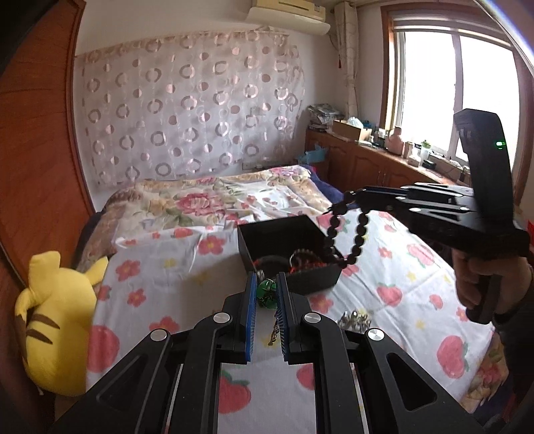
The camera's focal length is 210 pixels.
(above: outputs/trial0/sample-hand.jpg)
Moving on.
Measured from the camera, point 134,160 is 1.6 m away.
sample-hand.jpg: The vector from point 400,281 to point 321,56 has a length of 2.5 m.
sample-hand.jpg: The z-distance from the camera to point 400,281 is 0.3 m.
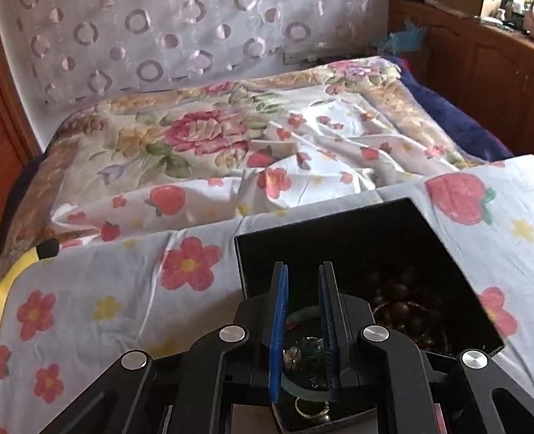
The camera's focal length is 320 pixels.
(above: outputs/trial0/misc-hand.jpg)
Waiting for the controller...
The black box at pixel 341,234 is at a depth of 0.2 m.
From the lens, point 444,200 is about 0.3 m away.
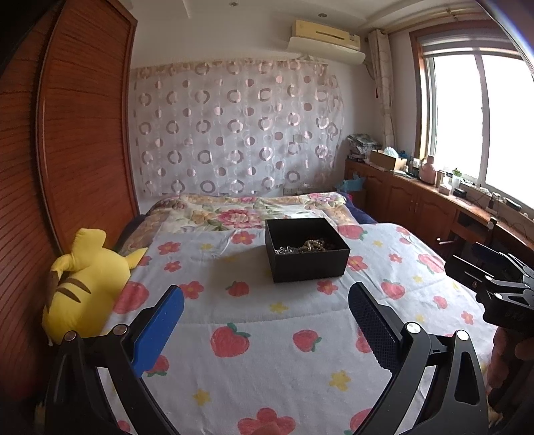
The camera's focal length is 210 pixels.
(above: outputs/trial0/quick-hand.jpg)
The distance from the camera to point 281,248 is 0.4 m.
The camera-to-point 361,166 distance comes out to 2.0 m.
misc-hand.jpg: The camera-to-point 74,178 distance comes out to 0.8 m.
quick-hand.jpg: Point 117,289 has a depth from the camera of 0.5 m.
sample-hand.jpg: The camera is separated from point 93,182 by 1.5 m.
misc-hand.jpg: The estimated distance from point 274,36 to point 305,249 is 1.9 m.
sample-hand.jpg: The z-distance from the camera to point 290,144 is 2.2 m.
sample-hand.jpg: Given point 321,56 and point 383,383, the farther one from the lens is point 321,56.
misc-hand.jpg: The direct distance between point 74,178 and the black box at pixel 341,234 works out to 0.8 m.
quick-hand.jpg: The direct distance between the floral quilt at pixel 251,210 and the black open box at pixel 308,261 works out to 1.0 m.
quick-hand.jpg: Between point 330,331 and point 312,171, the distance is 2.2 m.
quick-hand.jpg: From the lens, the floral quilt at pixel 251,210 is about 1.3 m away.
